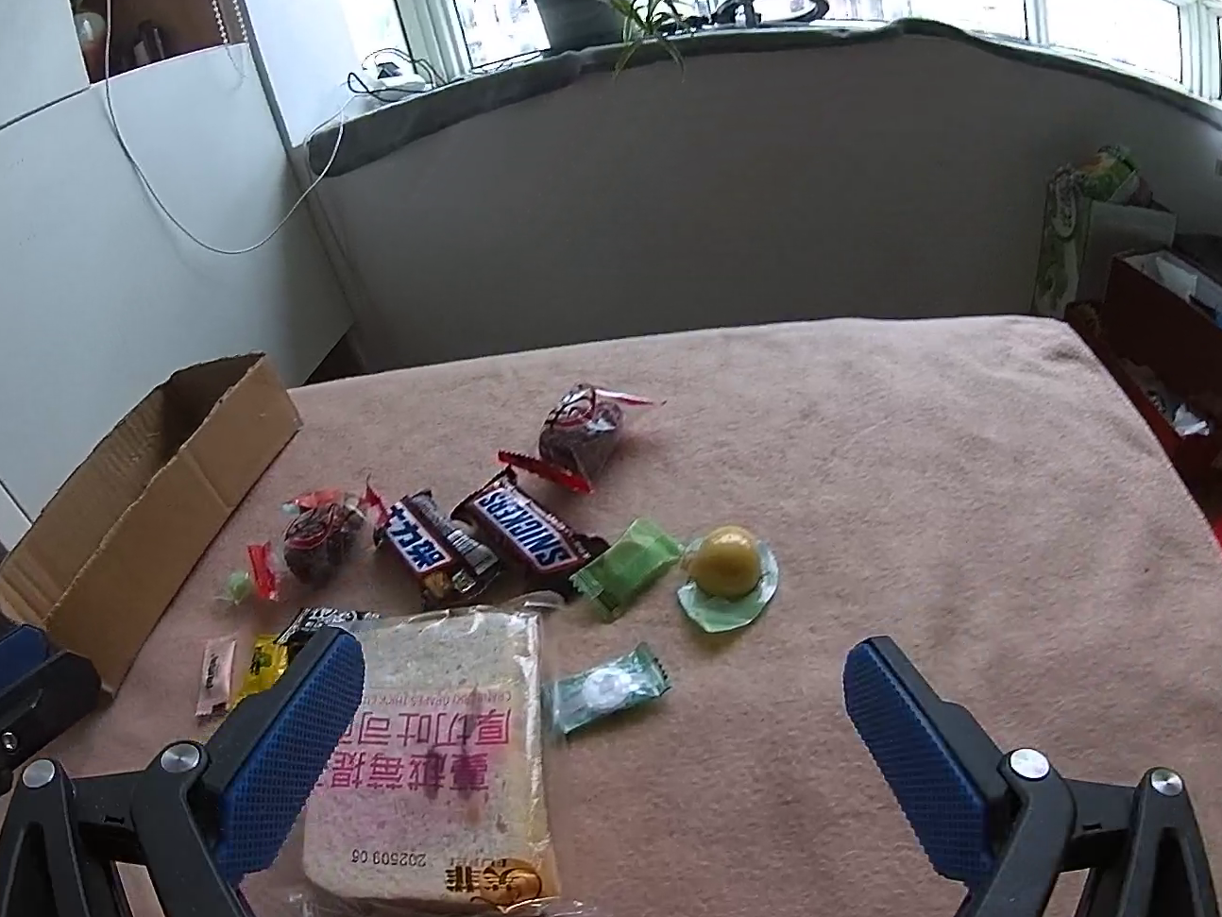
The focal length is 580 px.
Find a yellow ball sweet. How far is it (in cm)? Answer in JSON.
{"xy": [724, 567], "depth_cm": 22.2}
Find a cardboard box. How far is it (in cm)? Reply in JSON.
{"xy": [105, 558], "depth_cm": 23.3}
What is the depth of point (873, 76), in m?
0.554
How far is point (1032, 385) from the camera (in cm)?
27.2
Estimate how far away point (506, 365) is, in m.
0.397
